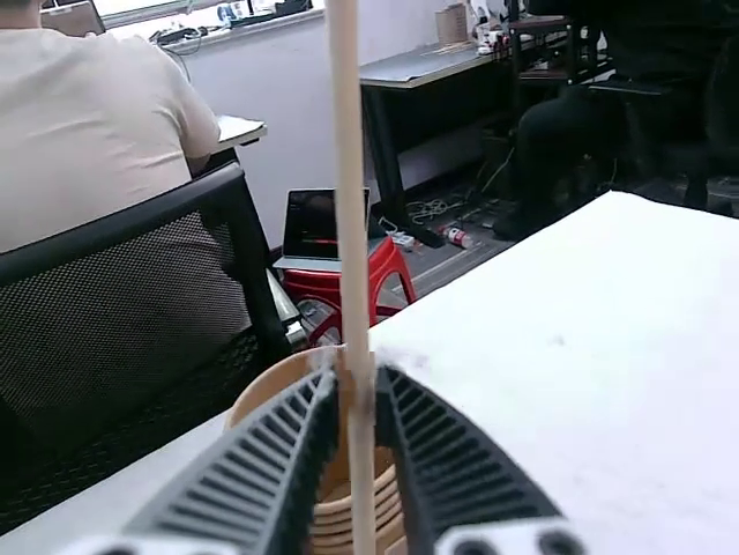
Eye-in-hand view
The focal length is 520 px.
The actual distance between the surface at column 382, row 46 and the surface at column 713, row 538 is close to 250.8 centimeters.
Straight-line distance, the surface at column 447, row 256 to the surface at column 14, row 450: 193.4 centimeters.
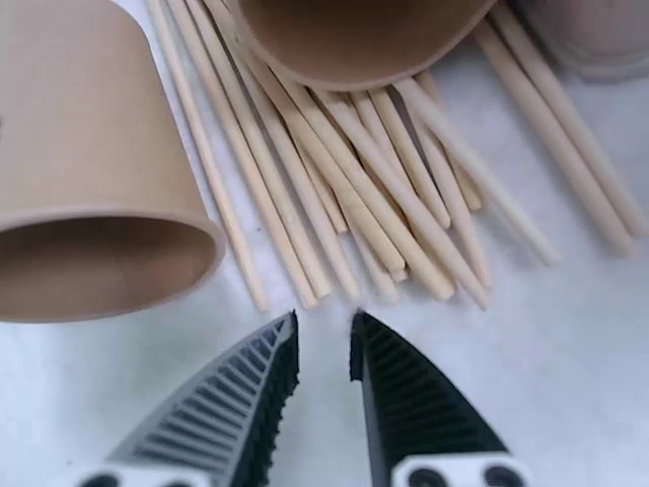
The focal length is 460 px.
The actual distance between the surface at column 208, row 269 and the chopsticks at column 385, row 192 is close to 6.0 centimeters.
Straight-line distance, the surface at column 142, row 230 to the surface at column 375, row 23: 10.3 centimeters.
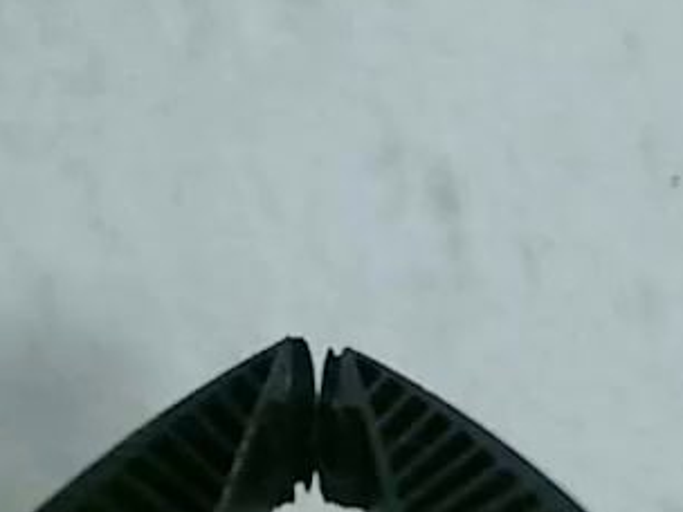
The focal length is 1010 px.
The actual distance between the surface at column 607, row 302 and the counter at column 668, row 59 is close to 5.5 centimeters.
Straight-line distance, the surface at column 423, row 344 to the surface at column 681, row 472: 5.7 centimeters.
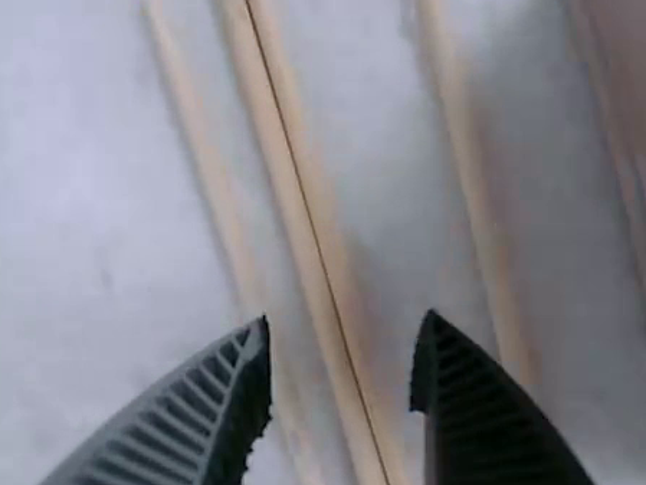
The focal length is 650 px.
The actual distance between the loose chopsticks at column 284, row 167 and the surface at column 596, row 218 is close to 6.8 centimeters.
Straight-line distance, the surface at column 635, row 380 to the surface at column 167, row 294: 10.3 centimeters.
